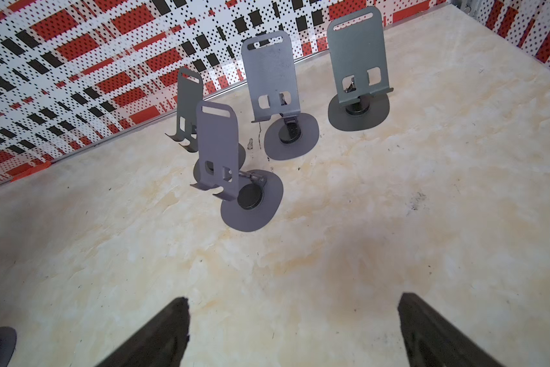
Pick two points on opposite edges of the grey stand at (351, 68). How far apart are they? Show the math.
Physical size ≈ 6.0 cm
Opposite edges: (332, 69), (386, 68)
Size in pixels = sqrt((386 - 332)^2 + (69 - 68)^2) = 54 px
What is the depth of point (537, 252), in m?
0.174
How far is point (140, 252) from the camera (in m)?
0.289
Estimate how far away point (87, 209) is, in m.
0.367
